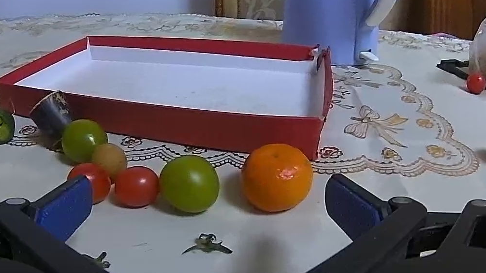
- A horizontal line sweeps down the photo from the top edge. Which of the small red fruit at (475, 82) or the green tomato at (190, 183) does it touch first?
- the small red fruit
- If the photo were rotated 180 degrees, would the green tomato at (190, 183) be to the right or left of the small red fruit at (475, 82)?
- right
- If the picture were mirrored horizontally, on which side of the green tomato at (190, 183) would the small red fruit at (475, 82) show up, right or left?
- left
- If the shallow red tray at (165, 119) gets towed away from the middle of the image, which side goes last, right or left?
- right
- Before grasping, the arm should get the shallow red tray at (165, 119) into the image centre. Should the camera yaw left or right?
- left
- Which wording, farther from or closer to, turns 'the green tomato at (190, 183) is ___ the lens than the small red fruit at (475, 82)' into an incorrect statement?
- farther from
